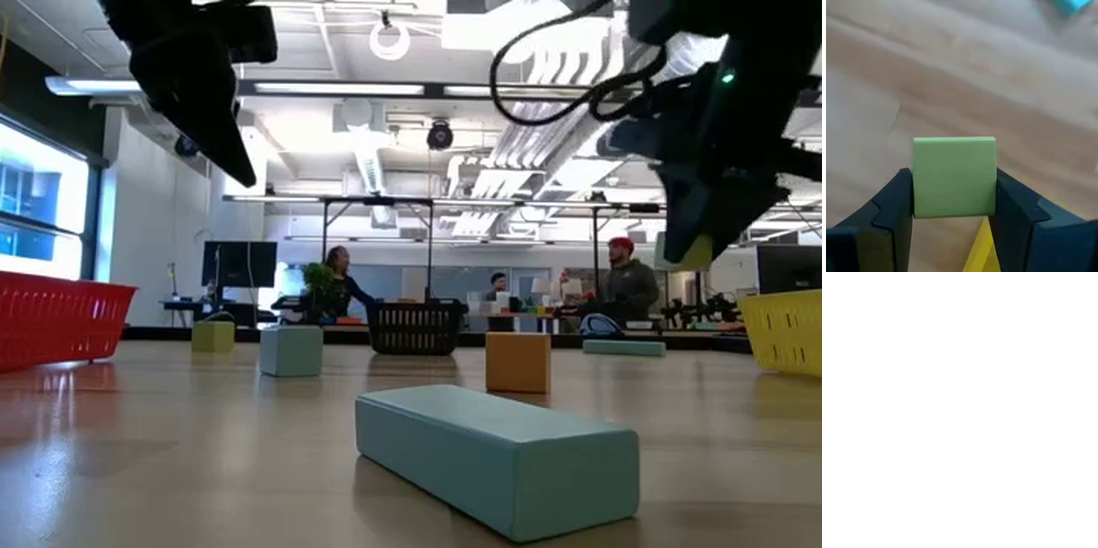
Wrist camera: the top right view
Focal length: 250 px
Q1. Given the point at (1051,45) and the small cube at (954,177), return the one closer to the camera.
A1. the small cube at (954,177)

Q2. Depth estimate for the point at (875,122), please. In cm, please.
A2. 19.9 cm

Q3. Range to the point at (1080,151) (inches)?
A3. 8.8 in

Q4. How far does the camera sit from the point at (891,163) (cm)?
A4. 19.6 cm

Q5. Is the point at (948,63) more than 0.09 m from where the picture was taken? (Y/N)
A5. Y

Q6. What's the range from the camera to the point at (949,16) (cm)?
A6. 22.8 cm

